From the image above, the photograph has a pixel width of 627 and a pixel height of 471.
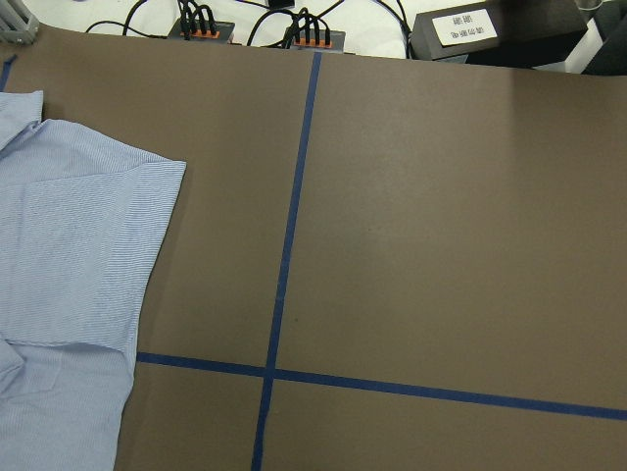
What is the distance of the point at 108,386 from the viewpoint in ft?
1.522

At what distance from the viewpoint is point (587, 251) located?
1.636 ft

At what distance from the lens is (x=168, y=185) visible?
52.9 cm

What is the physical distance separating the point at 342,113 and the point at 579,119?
287 millimetres

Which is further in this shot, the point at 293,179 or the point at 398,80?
the point at 398,80

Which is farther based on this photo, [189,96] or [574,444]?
[189,96]

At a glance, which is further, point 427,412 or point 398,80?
point 398,80

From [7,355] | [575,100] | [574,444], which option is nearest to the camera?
[574,444]

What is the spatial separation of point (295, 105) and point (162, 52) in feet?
0.634

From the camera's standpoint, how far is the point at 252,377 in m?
0.467

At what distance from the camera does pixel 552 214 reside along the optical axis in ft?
1.681

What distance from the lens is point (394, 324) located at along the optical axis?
48.0cm

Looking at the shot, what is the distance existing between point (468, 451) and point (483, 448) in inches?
0.58

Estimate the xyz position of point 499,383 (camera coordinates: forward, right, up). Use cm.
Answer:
(46.0, 18.7, -15.1)

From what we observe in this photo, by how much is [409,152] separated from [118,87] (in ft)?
1.235

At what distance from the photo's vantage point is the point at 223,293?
494mm

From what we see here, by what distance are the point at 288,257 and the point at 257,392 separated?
14.4 cm

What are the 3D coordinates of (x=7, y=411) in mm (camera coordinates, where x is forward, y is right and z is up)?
(458, -313, -180)

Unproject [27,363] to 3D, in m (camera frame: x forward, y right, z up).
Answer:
(0.472, -0.300, -0.135)

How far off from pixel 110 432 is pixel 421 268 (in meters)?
0.362

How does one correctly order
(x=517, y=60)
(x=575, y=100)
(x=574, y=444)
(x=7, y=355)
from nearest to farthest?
(x=574, y=444)
(x=7, y=355)
(x=575, y=100)
(x=517, y=60)

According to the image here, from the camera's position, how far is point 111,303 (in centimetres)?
48.1

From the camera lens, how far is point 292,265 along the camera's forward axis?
0.502 meters
